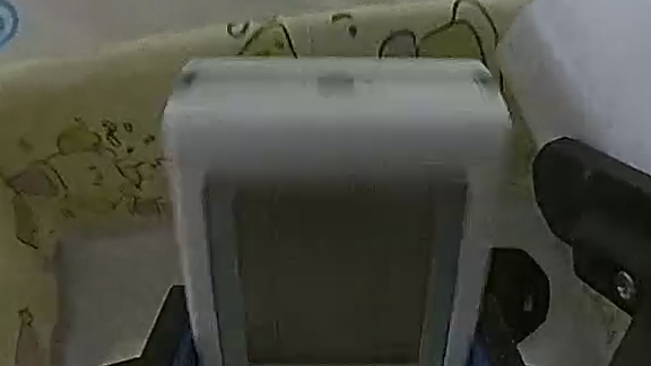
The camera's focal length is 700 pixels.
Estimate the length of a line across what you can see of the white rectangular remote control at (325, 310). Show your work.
Physical span ~ 4.3 cm
Edges: (190, 309), (477, 312)
Apparent span = sqrt((477 - 190)**2 + (312 - 309)**2) = 287 px
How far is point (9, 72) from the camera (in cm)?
14.2
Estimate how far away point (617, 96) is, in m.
0.115
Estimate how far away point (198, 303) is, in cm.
10.1
